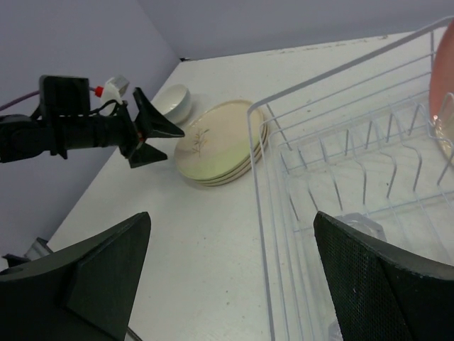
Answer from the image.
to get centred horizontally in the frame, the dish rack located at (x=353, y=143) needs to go left.
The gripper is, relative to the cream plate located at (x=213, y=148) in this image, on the right.
